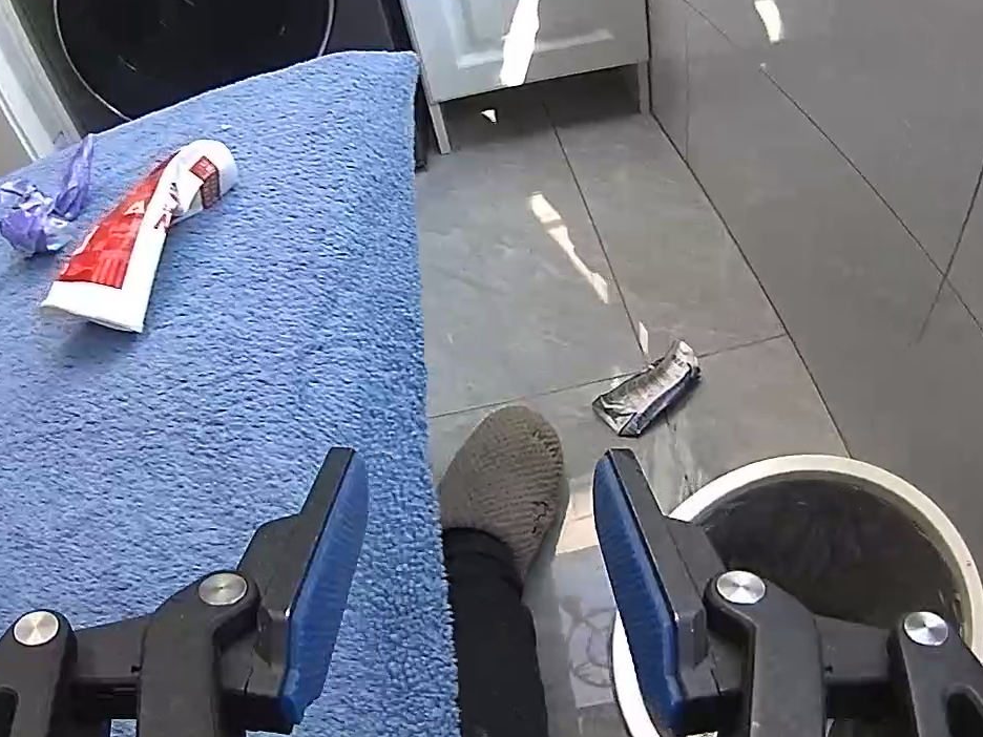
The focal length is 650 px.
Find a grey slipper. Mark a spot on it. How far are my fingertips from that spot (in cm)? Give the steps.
Where the fingertips would meet: pixel (484, 479), depth ≈ 12.9 cm
Grey slipper: pixel (505, 479), depth ≈ 63.0 cm
Forward = object depth − fingertip depth = 63.0 − 12.9 = 50.1 cm
Right of the fingertips ≈ 2.5 cm
Down from the fingertips ≈ 14.1 cm
Total distance = √(forward² + right² + down²) = √(50.1² + 2.5² + 14.1²) = 52.1 cm
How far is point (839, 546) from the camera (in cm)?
40.7
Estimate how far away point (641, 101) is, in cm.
116.8
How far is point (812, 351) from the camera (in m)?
0.711
